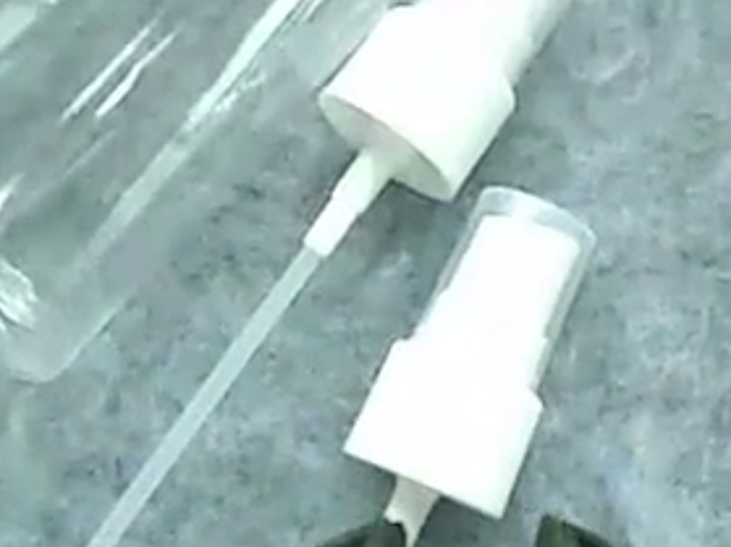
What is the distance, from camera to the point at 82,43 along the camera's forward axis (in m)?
0.194

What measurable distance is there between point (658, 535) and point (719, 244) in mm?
42

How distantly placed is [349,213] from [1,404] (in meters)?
0.060

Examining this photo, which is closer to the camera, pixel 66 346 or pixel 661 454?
pixel 661 454

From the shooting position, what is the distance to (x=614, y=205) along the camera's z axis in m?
0.170

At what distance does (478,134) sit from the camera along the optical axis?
0.163 m

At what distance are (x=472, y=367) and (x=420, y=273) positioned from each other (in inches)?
1.00

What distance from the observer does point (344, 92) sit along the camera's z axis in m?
0.161

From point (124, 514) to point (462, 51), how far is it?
0.266ft

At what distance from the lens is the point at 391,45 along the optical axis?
16.3 cm

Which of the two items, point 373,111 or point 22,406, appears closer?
point 373,111

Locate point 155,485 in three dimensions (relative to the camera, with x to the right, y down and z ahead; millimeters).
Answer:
(-30, 31, 174)

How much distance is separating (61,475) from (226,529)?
0.085ft

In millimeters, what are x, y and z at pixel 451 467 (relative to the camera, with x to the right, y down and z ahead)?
(11, 24, 148)

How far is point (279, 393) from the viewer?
173 millimetres

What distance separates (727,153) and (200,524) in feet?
0.305

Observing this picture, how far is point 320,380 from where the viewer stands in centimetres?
17.2

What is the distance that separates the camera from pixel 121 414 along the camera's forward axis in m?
0.177

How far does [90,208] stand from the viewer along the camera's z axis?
0.612 feet

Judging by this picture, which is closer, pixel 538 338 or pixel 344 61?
pixel 538 338

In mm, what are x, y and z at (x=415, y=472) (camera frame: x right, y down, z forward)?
(6, 25, 148)
